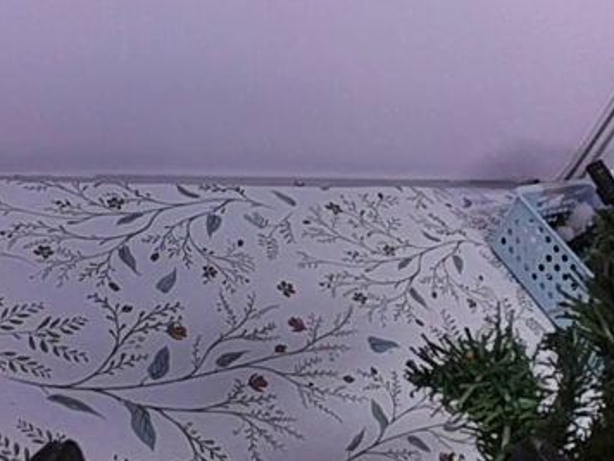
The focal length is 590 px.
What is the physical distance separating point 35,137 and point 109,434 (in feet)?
0.94

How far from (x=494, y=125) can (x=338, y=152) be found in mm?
247

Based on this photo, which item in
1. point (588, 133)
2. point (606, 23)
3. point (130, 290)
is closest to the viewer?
point (130, 290)

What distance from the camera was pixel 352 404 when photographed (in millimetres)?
459

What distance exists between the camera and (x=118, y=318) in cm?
43.5

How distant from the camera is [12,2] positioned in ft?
1.31

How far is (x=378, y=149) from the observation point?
0.71 meters

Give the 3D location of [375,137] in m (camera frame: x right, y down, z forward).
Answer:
(0.081, -0.110, 0.692)

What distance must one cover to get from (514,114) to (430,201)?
0.624ft

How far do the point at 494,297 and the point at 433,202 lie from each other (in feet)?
0.50

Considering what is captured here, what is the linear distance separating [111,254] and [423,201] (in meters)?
0.40

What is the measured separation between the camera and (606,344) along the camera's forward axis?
0.20m

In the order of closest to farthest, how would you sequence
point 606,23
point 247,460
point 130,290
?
point 247,460 < point 130,290 < point 606,23

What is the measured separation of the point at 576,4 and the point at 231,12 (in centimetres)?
46.3

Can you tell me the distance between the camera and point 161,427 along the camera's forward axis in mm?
384

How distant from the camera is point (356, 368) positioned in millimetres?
489

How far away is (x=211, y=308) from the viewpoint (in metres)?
0.48

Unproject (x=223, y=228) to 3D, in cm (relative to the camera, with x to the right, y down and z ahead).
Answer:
(-7.9, -0.1, 55.2)

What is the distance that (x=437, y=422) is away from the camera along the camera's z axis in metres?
0.47

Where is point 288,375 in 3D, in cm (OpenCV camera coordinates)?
(-1.4, 11.5, 45.8)

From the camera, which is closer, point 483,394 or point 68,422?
point 483,394

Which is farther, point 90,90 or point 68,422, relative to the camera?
point 90,90

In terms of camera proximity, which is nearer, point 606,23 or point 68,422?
point 68,422
